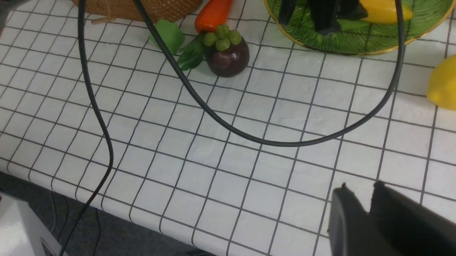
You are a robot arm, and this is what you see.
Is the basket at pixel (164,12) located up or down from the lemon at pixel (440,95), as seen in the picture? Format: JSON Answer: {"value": "up"}
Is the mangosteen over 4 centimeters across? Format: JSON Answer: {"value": true}
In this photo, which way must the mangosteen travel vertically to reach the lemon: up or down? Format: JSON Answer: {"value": "down"}
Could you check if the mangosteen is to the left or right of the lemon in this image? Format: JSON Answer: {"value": "left"}
